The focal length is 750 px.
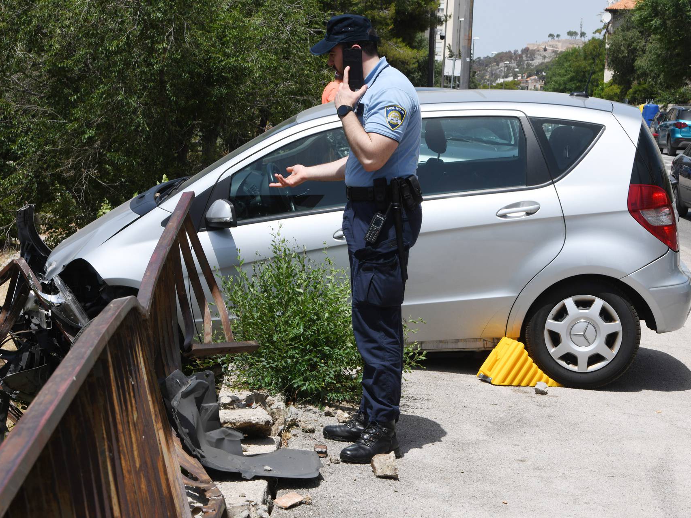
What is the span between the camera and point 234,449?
11.2 ft

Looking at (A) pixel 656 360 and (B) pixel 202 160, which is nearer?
(A) pixel 656 360

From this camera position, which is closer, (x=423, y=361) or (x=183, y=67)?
(x=423, y=361)

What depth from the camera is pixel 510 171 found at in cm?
509

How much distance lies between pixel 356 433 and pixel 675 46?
5127cm

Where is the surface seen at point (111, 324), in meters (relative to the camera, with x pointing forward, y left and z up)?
(1.85, 0.58, -0.16)

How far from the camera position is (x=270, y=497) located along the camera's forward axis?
325 centimetres

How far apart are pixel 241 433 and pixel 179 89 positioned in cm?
735

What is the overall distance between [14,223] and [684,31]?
4590cm

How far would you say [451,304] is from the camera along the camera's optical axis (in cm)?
503

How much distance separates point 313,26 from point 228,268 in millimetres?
8412

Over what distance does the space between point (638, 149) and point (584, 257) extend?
2.72 feet

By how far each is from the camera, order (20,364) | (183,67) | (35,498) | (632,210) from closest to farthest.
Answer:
(35,498) → (20,364) → (632,210) → (183,67)

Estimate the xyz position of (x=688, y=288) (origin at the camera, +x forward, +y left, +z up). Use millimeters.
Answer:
(5076, -2299, -197)

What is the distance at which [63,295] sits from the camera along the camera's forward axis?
3.42m

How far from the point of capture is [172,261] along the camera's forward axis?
360 centimetres

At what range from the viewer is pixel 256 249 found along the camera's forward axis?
480 cm

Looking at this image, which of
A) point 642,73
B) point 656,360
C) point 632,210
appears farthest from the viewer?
point 642,73

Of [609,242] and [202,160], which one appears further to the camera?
[202,160]

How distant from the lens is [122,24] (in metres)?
9.49

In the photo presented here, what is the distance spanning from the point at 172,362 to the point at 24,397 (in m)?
0.77

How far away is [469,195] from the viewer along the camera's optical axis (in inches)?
198

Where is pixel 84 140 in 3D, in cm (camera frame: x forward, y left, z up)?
(966, 338, 154)
